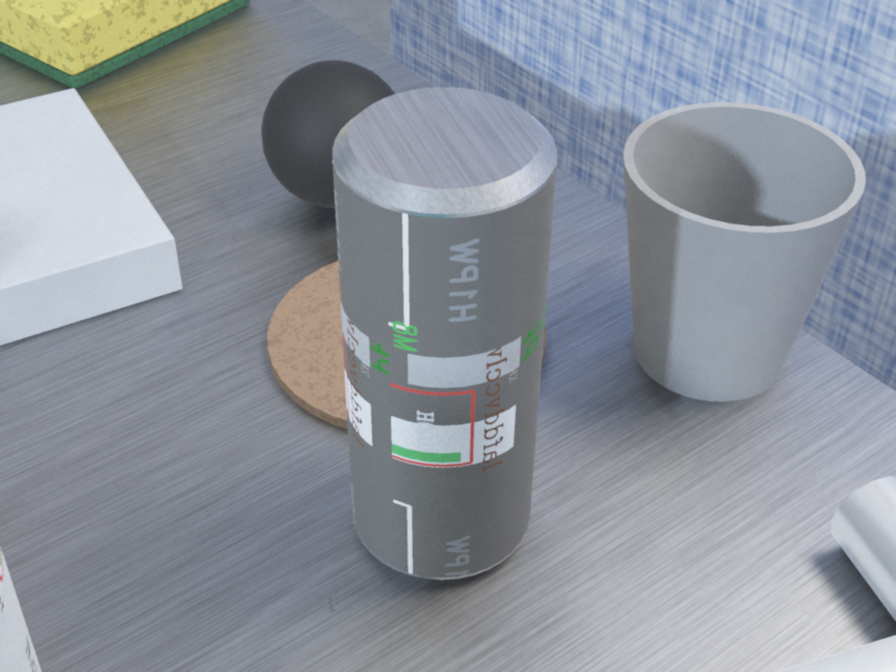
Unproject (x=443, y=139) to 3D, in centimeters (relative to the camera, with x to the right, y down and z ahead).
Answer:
(-0.1, -4.6, 30.0)

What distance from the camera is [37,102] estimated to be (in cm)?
52.5

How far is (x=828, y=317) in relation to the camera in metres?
0.697

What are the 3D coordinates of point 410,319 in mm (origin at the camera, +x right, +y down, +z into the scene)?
(-9, -4, 305)

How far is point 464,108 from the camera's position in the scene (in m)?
0.311

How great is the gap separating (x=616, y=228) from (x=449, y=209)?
0.754ft

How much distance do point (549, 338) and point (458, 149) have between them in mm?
165

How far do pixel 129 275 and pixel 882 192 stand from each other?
375 millimetres

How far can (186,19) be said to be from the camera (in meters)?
0.616

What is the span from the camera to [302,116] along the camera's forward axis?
47.4cm

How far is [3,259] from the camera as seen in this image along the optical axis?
0.444 meters

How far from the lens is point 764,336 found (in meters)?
0.406

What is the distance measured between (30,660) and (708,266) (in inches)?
8.54

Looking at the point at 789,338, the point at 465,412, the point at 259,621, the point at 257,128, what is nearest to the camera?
the point at 465,412

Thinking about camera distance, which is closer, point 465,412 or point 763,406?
point 465,412

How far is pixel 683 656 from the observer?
13.82 inches

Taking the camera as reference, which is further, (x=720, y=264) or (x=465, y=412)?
(x=720, y=264)
